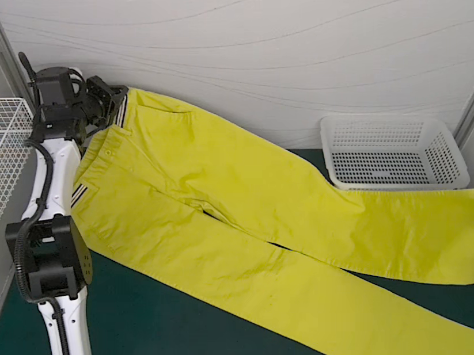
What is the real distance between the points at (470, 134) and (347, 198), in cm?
45.0
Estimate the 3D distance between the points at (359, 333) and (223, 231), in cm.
39.1
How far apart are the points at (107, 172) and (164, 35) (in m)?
0.359
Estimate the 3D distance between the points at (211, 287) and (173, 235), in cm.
17.1
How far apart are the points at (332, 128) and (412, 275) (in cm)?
50.2
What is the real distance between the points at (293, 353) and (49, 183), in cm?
58.6
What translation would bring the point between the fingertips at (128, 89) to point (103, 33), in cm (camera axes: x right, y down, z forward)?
-6.6, -13.9, 2.9
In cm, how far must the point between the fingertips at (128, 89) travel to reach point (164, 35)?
15.8
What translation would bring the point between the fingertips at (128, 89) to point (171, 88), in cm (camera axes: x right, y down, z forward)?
7.6, -3.9, 15.4
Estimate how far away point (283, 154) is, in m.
1.061
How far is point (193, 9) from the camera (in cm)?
93.7
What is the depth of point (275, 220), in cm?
107.4
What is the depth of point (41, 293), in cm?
63.0
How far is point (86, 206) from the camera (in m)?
1.064
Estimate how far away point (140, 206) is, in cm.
109.7
